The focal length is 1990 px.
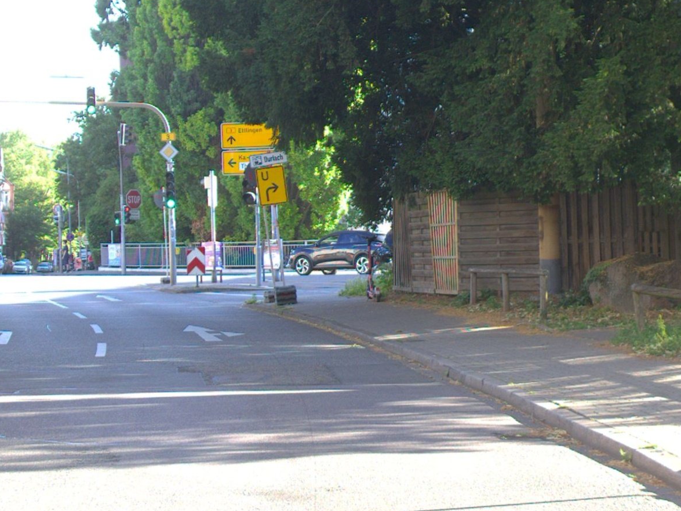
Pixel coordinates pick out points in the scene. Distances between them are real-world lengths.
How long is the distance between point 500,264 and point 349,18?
175 inches

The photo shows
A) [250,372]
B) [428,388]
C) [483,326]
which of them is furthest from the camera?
[483,326]

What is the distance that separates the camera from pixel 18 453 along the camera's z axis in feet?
43.6

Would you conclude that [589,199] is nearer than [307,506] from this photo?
No

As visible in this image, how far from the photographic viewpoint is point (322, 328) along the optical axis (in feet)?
94.9

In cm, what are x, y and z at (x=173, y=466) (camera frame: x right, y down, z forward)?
(-104, 130, 1238)

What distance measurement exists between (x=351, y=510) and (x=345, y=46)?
20951 mm

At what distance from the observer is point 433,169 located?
3347cm

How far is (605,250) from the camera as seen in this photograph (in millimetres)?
30568

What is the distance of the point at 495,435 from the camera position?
46.7 ft

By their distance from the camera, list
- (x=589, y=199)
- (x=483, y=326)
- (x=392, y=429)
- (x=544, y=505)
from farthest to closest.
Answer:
1. (x=589, y=199)
2. (x=483, y=326)
3. (x=392, y=429)
4. (x=544, y=505)

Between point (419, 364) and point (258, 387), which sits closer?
point (258, 387)

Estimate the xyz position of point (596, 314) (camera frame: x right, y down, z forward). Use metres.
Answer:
(3.35, 0.77, 26.04)

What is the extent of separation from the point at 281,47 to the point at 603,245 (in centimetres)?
611

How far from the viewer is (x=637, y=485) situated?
11.1 metres

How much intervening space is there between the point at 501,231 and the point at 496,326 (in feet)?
20.8

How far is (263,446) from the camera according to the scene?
13.5 metres

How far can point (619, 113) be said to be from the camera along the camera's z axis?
25.9 metres

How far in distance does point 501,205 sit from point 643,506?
72.2ft

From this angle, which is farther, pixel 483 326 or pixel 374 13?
pixel 374 13

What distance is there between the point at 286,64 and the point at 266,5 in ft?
16.0

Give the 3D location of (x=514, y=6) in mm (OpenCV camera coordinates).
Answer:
(2519, -3585, 28744)

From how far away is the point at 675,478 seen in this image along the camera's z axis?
456 inches
